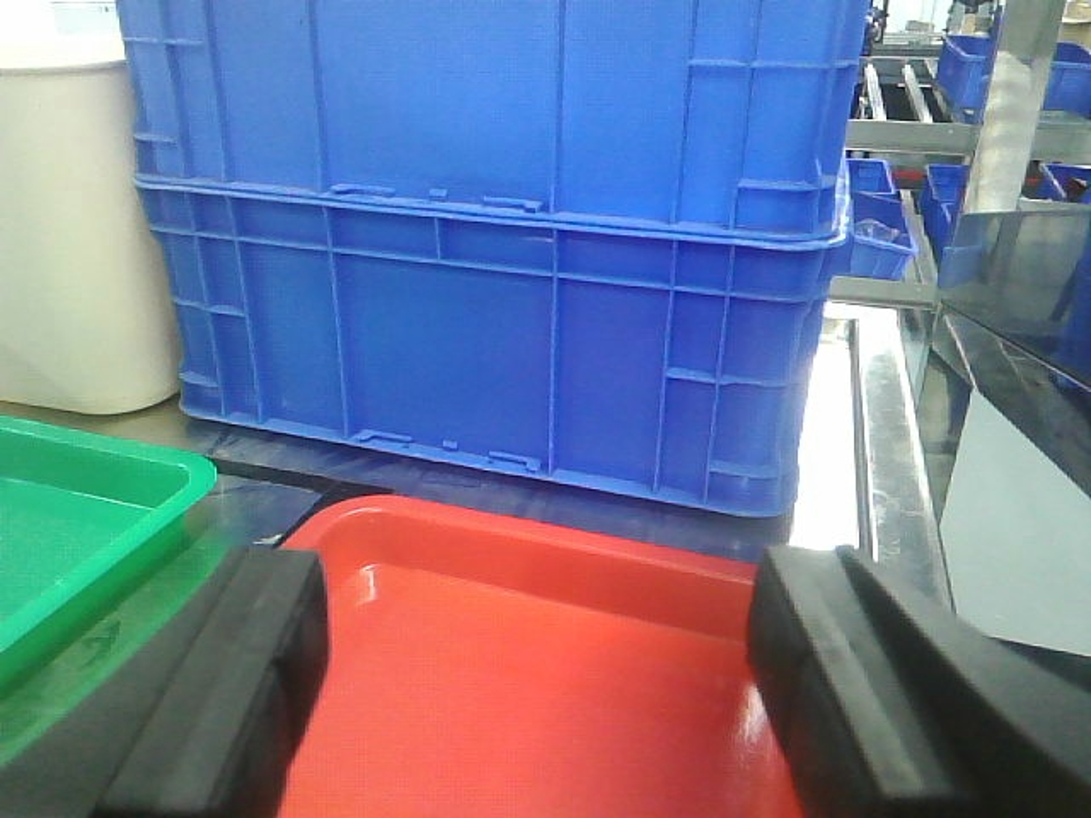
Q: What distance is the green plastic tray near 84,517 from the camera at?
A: ~0.470 m.
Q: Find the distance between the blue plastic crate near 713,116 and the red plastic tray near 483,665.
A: ~0.275 m.
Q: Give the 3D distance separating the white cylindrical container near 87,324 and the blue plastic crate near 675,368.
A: ~0.377 m.
